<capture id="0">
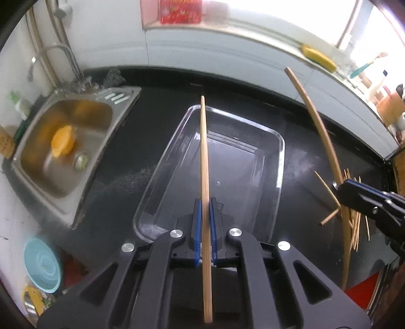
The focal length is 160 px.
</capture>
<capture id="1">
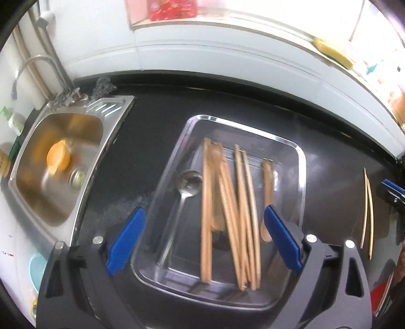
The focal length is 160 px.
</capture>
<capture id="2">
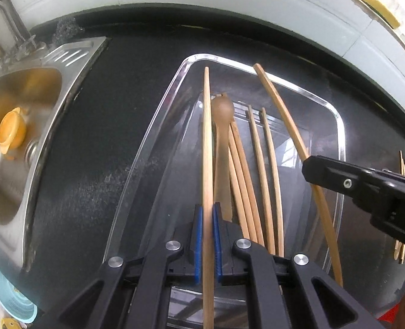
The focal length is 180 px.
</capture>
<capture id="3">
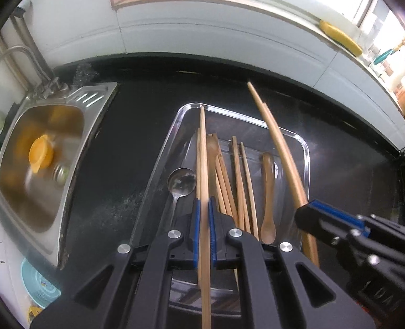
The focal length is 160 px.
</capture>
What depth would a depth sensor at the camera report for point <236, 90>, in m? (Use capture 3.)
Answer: 0.305
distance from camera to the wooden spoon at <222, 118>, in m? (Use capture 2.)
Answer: 0.201
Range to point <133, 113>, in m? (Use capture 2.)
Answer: 0.208
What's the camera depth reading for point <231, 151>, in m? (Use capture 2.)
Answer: 0.194
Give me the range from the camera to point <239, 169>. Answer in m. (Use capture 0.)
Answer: 0.304
